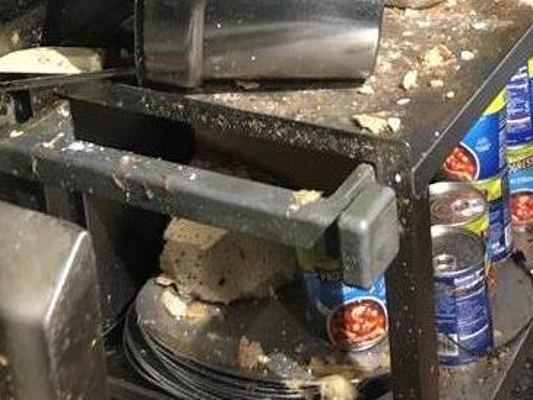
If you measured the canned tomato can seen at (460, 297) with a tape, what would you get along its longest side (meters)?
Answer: 0.12m end to end.
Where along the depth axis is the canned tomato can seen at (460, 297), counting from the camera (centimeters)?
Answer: About 159cm.
